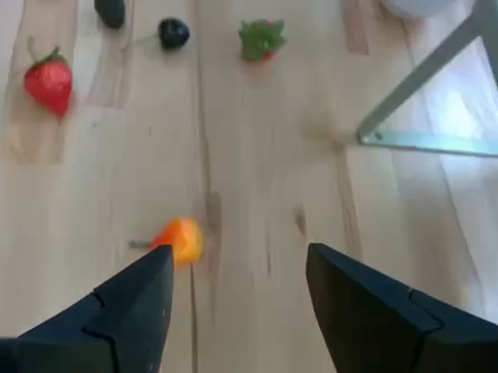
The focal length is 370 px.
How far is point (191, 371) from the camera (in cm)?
22.7
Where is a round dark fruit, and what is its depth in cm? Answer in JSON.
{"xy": [174, 34], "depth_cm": 29.1}
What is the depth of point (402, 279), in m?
0.278
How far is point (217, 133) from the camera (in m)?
0.286
